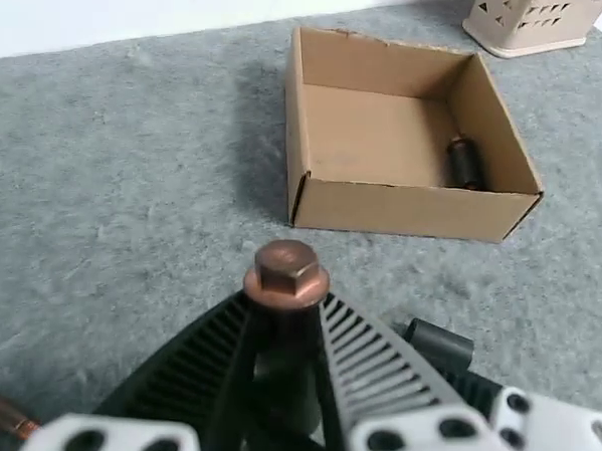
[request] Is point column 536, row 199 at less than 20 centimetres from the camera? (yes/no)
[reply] No.
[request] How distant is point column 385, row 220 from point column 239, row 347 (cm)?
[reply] 20.1 centimetres.
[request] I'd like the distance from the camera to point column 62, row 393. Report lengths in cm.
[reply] 21.3 centimetres.
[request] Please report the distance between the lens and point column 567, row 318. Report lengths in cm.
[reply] 28.2 centimetres.
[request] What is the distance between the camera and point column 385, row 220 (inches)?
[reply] 11.3 inches.
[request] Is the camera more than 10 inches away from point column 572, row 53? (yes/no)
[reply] Yes.
